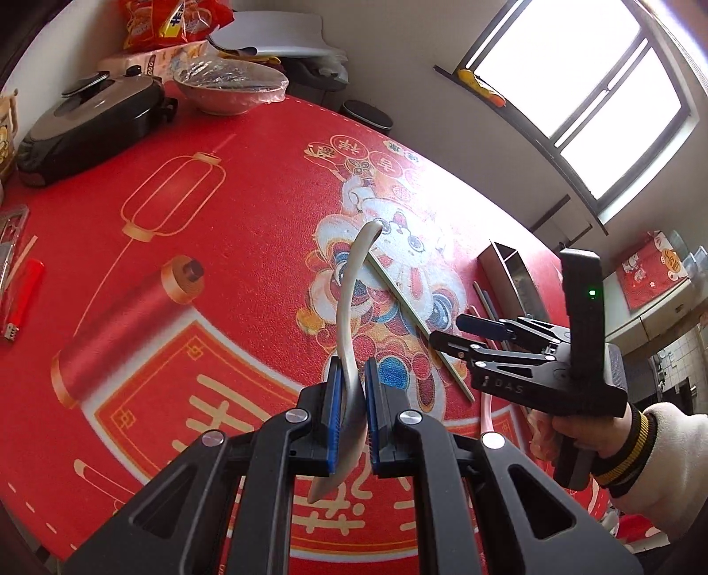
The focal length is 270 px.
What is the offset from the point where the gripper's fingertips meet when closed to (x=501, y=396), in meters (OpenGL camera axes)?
(0.100, -0.033, -0.022)

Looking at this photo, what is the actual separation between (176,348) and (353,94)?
1.258m

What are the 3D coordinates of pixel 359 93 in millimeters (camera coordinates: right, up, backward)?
(37, 901, -987)

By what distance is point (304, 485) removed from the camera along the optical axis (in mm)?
162

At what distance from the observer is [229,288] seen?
21.7 centimetres

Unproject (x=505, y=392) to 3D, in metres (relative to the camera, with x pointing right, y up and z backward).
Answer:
(0.101, -0.064, -0.150)

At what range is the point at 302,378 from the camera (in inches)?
8.14

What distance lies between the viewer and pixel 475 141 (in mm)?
1076

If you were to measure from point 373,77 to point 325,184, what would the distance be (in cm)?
99.6

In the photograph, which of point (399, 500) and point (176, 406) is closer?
point (176, 406)

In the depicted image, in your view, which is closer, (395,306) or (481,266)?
(395,306)

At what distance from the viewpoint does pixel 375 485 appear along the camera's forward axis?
0.181 m

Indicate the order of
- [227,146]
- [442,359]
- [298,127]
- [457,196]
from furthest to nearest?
[457,196], [298,127], [227,146], [442,359]

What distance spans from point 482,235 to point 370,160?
0.821 feet

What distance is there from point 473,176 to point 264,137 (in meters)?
1.236

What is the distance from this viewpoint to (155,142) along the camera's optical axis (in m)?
0.256

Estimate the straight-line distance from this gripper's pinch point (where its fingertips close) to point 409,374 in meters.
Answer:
0.139

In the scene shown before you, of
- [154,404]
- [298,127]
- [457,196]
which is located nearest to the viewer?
[154,404]

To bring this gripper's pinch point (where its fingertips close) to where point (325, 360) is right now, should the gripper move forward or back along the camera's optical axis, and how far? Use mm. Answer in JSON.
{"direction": "forward", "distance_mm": 92}

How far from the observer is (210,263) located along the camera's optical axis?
0.719 ft

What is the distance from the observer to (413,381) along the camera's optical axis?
0.815 ft

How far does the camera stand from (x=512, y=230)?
22.69 inches

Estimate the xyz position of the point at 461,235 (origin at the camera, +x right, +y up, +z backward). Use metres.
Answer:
(0.186, 0.101, -0.431)

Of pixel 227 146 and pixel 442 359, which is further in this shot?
pixel 227 146

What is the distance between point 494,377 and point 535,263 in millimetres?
547

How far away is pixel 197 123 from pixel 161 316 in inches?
12.59

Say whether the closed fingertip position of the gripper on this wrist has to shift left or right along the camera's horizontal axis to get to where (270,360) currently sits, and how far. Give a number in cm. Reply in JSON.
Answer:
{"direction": "left", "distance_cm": 6.3}
